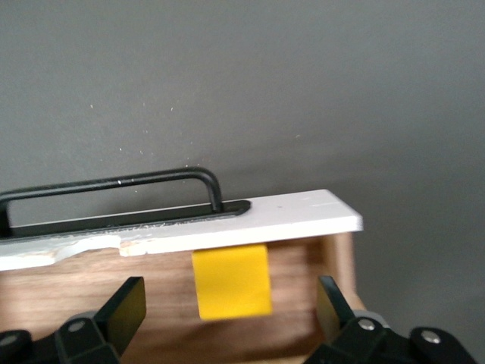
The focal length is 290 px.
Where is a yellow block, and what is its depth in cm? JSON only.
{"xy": [232, 283], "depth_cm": 18.1}
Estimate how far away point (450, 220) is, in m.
0.361
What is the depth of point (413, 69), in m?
0.330
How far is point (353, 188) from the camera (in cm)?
35.2
